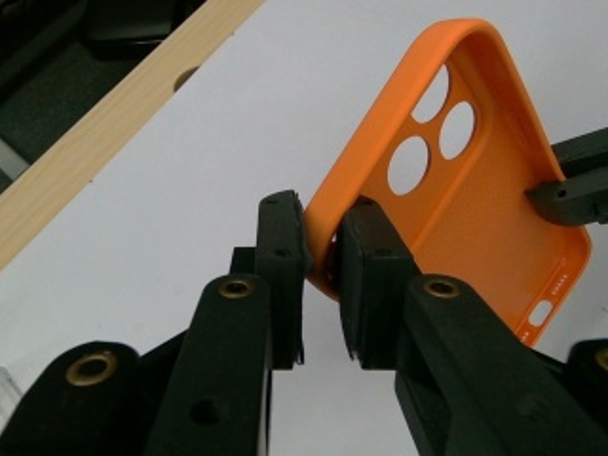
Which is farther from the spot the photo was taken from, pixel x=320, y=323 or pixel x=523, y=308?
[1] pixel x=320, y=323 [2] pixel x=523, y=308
1
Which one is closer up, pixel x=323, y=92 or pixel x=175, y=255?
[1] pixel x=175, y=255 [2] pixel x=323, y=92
1
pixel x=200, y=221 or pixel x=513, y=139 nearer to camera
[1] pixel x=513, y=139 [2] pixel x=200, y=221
1
